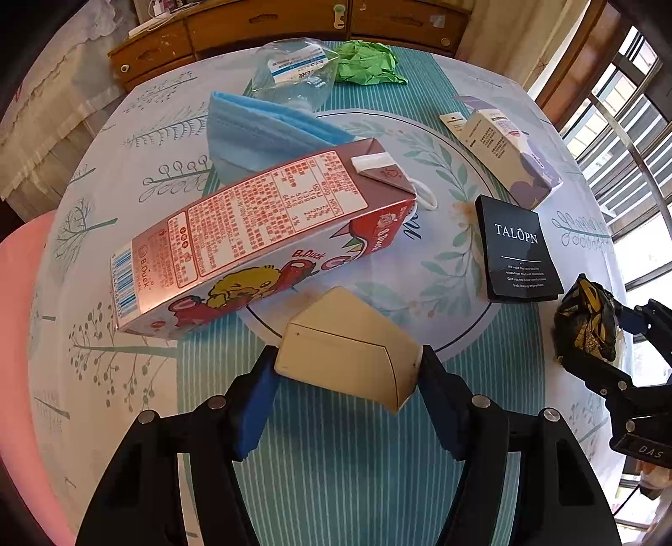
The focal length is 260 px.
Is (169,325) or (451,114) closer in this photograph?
(169,325)

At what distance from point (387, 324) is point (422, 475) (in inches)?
3.54

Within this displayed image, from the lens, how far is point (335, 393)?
121mm

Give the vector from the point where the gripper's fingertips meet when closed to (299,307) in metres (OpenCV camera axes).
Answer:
(-0.025, -0.025, 0.002)

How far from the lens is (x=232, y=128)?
0.11m

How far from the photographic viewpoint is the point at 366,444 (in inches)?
4.48

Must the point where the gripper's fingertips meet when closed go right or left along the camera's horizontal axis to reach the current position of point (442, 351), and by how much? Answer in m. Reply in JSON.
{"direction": "right", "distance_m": 0.052}

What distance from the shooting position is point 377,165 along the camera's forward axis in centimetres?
9.6

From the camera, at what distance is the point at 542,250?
5.74 inches

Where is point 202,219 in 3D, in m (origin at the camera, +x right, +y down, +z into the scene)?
(-0.056, -0.027, 0.086)

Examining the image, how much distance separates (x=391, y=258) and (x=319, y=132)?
0.08 m

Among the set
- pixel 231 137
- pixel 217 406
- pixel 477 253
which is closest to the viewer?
pixel 217 406

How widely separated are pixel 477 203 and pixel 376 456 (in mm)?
168

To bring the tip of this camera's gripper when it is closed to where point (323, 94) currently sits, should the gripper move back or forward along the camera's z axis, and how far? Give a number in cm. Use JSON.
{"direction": "forward", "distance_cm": 2.3}

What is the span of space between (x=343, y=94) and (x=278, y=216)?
0.19 meters

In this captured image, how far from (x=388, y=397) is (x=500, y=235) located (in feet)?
0.41

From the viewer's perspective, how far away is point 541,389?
0.414ft

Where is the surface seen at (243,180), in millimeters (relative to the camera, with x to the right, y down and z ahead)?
(-42, -44, 92)

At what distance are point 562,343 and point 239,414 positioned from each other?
0.19 m

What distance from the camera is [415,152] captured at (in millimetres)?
171

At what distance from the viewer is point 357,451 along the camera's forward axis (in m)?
0.11

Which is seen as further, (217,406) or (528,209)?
(528,209)

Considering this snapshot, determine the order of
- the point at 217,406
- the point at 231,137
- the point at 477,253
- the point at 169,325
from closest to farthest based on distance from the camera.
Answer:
the point at 217,406, the point at 169,325, the point at 231,137, the point at 477,253

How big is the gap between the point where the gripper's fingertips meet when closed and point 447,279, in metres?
0.07

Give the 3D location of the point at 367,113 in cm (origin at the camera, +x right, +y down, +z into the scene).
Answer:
(1.7, -14.9, 18.2)

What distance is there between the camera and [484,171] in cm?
17.3

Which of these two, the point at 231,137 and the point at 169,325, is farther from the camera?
the point at 231,137
